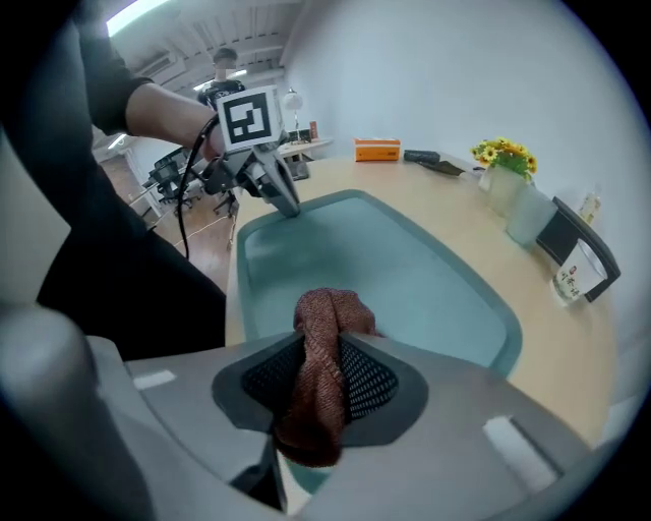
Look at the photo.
Tell me the distance from the viewpoint to the tray floor near (406, 274). In meters, please.
=> 0.162 m
Camera-to-cloth near (326, 311) range in meters?
=> 0.112 m
Looking at this photo, what's the depth of the spot at pixel (364, 339) in meters?
=> 0.088 m
From where the camera is, is the spot at pixel (318, 174) the more distant one compared to the spot at pixel (413, 342)?
=> yep
Say which is nearer to the lens: the spot at pixel (332, 221) or the spot at pixel (330, 279).
=> the spot at pixel (330, 279)
Which sits in front relative to the camera, the spot at pixel (420, 216) or the spot at pixel (344, 324)?
=> the spot at pixel (344, 324)
